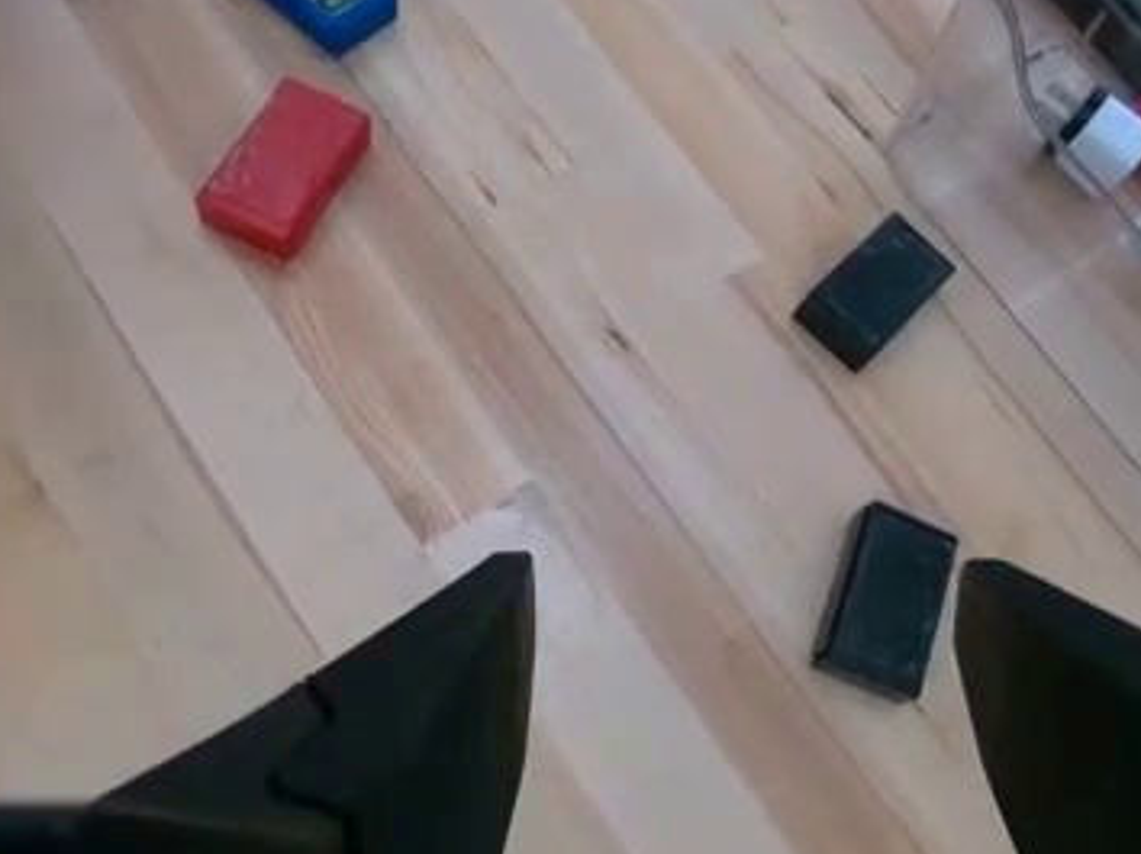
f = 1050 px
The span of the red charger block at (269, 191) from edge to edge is 3.7 centimetres.
